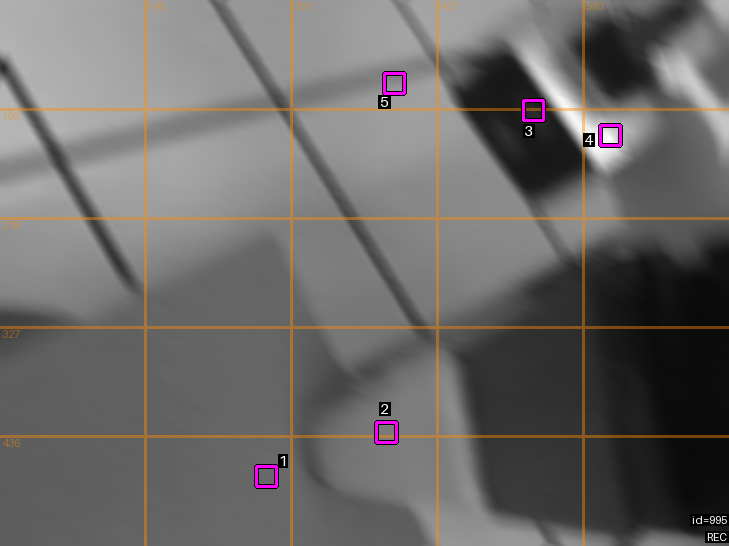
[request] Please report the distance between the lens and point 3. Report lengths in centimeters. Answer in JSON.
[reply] {"answer_cm": 26.7}
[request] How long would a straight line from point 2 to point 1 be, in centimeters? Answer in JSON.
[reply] {"answer_cm": 2.8}
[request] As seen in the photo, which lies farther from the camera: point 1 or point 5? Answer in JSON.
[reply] {"answer": "point 5"}
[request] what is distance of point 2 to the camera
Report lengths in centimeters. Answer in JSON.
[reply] {"answer_cm": 23.2}
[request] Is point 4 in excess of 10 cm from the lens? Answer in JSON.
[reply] {"answer": true}
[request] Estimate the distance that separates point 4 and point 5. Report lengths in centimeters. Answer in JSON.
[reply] {"answer_cm": 19.6}
